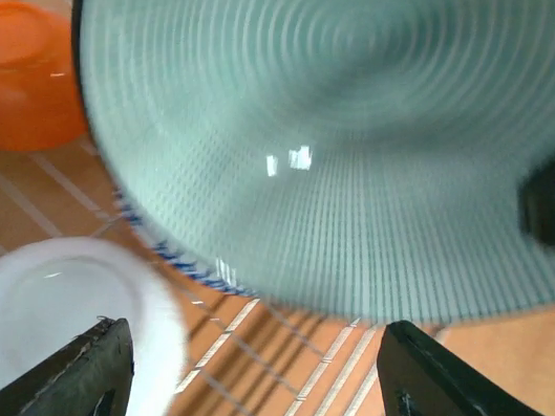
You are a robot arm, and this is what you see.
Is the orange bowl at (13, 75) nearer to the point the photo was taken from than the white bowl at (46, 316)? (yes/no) no
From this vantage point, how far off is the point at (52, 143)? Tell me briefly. 29.1cm or so.
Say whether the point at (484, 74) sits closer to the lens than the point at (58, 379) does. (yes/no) no
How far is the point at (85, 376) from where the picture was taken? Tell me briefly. Close to 7.0cm.
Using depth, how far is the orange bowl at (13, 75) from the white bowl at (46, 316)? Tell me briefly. 17.7cm
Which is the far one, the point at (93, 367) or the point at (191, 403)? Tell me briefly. Looks like the point at (191, 403).
